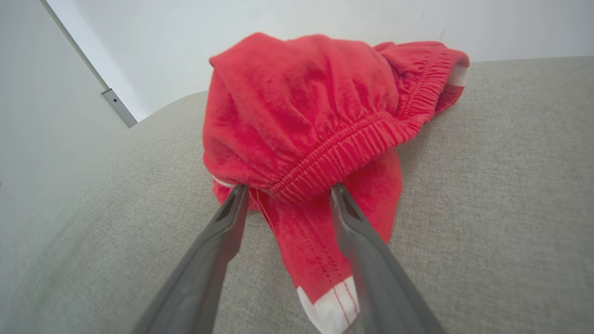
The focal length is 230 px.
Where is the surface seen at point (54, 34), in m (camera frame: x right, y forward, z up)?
(-0.750, 0.649, 0.465)

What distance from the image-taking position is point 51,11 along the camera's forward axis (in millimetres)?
627

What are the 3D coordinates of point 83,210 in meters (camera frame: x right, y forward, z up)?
(-0.205, 0.212, -0.024)

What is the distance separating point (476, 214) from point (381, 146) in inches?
2.26

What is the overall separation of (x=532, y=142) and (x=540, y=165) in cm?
2.2

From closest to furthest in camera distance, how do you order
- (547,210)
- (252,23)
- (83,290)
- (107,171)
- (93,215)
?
(547,210), (83,290), (93,215), (107,171), (252,23)

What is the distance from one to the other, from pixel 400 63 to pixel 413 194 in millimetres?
92

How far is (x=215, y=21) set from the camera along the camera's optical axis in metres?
0.577

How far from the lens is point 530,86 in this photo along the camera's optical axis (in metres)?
0.176

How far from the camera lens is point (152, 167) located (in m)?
0.224

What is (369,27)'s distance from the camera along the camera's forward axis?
0.450 m

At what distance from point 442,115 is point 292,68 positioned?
0.426 ft

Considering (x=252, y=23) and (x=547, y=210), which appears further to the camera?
(x=252, y=23)

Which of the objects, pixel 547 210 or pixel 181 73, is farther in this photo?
pixel 181 73

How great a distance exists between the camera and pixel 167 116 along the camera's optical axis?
32.4cm

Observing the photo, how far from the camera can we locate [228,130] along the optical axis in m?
0.107

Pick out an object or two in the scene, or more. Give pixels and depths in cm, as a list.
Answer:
- elastic waistband (353, 144): 10.6 cm

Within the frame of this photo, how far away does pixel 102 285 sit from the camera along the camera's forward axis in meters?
0.145
